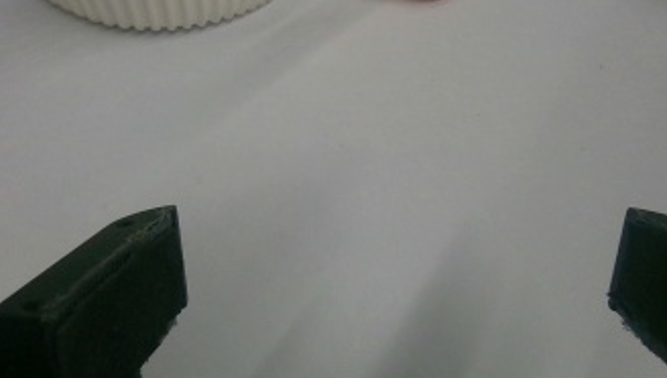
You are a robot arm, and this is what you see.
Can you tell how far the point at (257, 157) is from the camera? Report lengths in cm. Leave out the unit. 18.1
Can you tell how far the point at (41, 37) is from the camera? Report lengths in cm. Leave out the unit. 21.0
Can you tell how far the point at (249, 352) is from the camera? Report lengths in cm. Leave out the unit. 13.3
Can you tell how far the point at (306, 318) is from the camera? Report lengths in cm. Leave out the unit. 14.2
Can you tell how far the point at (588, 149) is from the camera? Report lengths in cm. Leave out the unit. 20.7
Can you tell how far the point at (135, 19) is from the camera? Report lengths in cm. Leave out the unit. 20.8
